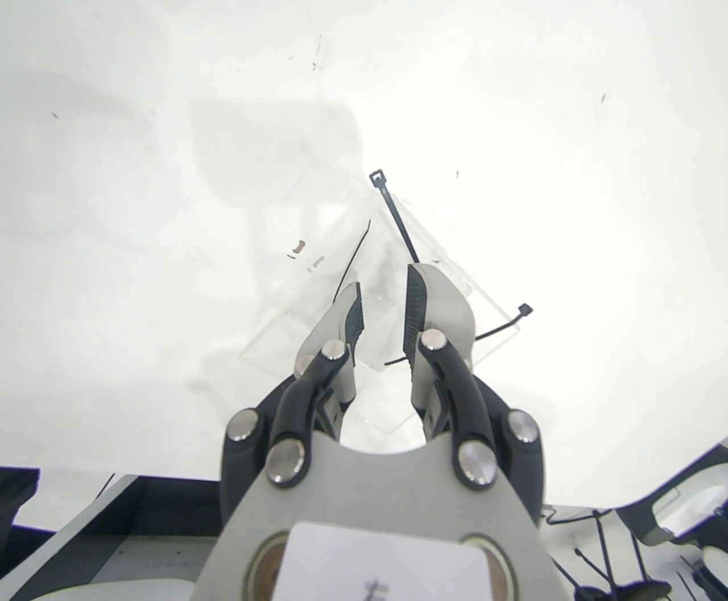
is the point at column 100, row 89 behind the point at column 559, row 223 depth-wise
Return a boolean.

false

What's the camera's distance to the point at column 613, row 339, in mm?

about 197 mm

Need depth of the point at column 218, row 68 from the camera. (Unit: mm)

about 97 mm

How far away from the viewer does the point at column 422, row 62 sit, in mm?

about 106 mm

What's the depth to the point at column 575, row 248, in mm?

about 156 mm

Where along the depth axis is the point at column 190, row 513, counting from the camera, in mm?

about 433 mm

What is the distance between the point at column 100, row 89 and the point at column 422, row 62, measured point to point, in mm?

about 125 mm

